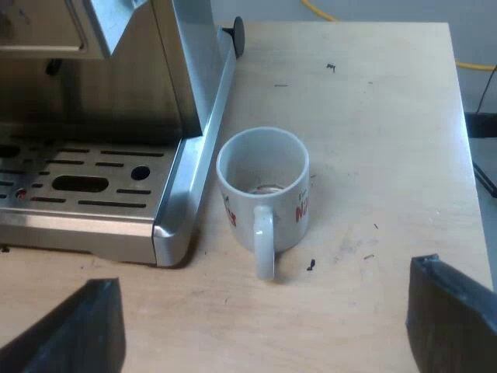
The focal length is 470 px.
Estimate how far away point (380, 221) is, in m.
0.478
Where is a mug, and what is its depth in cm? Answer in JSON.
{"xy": [262, 162], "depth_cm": 46.3}
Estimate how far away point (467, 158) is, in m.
0.518
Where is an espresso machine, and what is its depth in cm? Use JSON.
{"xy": [114, 85], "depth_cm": 45.5}
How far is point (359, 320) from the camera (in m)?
0.417
